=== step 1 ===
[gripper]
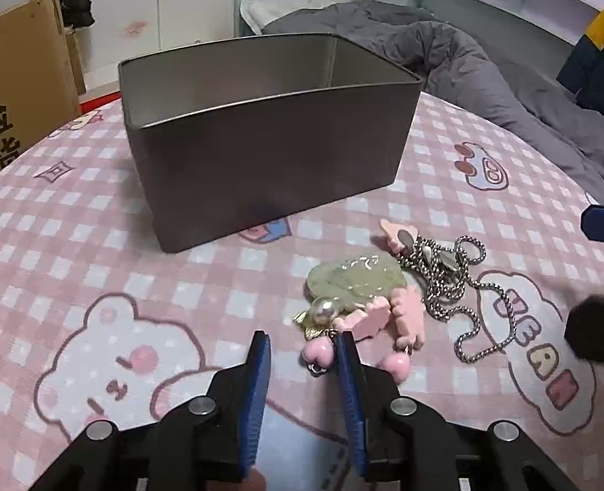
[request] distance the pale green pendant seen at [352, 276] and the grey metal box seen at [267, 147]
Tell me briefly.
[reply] The distance is about 6.5 centimeters.
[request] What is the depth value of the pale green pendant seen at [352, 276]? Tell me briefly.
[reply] Somewhere near 14.3 centimeters.
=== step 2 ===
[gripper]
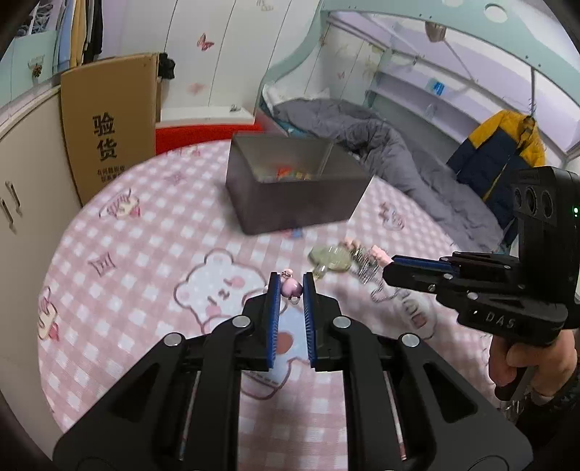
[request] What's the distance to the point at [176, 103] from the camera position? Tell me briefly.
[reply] 128.4 centimeters or so.
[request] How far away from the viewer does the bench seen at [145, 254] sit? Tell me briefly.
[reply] The depth is 16.8 centimeters.
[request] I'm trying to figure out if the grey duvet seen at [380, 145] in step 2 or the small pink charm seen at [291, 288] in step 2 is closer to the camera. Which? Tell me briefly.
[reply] It looks like the small pink charm is nearer.
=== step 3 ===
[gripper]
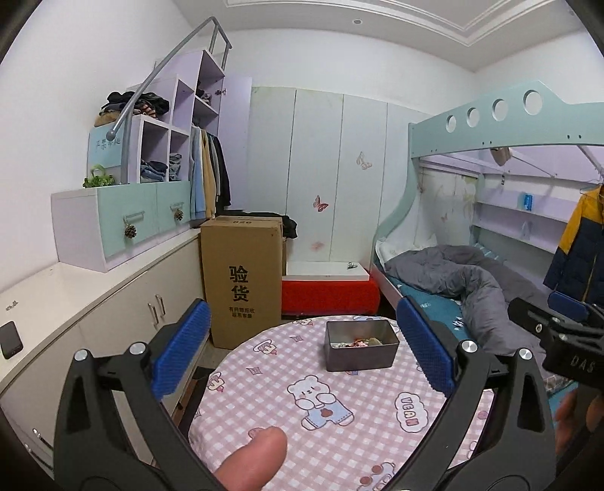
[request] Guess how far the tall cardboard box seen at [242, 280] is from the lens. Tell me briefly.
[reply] Its depth is about 125.3 centimeters.
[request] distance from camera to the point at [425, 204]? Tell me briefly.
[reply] Approximately 192.7 centimeters.
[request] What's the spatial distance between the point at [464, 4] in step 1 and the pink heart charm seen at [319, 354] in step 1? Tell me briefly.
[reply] Just about 216.9 centimeters.
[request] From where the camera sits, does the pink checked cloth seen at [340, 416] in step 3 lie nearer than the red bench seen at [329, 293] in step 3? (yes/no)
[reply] yes
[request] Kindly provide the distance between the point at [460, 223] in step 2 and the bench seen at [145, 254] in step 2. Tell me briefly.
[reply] Around 109.9 centimeters.
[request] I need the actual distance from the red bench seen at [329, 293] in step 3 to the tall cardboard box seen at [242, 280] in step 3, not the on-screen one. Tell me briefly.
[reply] Approximately 70.1 centimeters.
